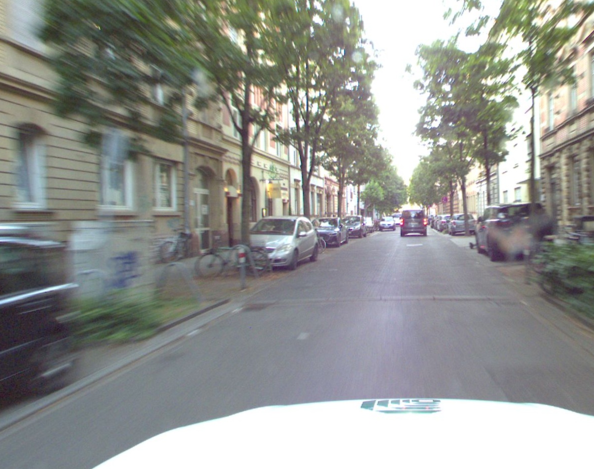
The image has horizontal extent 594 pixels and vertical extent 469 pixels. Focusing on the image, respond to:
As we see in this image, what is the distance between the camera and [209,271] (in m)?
15.3

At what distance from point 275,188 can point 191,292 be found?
16.6 meters

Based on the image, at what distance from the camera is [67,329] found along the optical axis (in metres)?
5.45

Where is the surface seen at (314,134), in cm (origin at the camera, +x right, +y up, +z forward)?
(100, 458, 2283)

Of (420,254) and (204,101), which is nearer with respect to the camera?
(204,101)

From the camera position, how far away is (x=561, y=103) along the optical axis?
19.4 meters

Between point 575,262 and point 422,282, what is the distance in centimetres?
457

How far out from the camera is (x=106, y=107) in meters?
8.06

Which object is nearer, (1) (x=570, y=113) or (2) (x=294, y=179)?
(1) (x=570, y=113)

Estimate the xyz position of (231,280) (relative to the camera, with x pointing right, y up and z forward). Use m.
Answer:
(-1.49, -1.14, 13.14)

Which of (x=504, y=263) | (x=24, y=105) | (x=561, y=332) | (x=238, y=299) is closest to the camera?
(x=561, y=332)

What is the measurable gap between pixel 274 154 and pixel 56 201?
18240 millimetres

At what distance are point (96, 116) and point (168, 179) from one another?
10734mm

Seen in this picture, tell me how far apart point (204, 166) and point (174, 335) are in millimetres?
13386

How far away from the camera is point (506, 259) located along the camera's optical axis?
14534mm

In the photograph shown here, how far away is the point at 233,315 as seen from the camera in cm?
886

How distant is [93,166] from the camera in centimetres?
1388

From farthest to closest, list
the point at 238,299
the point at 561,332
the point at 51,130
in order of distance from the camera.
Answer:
the point at 51,130, the point at 238,299, the point at 561,332

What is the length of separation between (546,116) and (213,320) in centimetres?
2048

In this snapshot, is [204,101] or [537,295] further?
[204,101]

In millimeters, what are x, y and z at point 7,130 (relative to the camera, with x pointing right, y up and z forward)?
(-5661, 2122, 11251)

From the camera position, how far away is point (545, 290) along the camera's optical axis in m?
7.95

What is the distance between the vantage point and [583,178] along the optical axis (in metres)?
17.1
